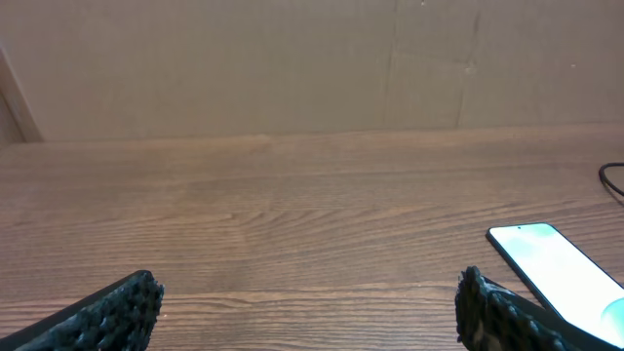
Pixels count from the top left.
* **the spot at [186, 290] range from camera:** 303 mm
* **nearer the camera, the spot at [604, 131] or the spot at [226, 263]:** the spot at [226, 263]
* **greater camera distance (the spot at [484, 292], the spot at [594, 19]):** the spot at [594, 19]
